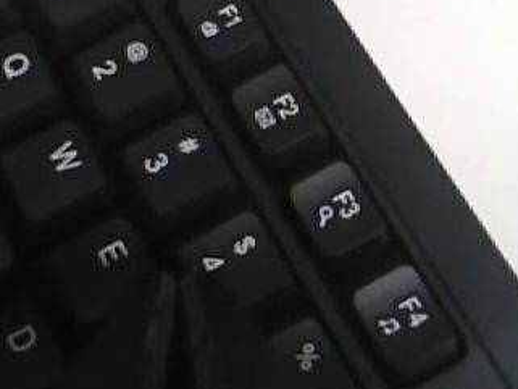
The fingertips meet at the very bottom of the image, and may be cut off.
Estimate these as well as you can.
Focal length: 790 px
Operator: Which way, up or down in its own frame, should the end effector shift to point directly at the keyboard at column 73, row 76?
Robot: up
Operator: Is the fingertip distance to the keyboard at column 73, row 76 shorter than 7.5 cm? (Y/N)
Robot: Y
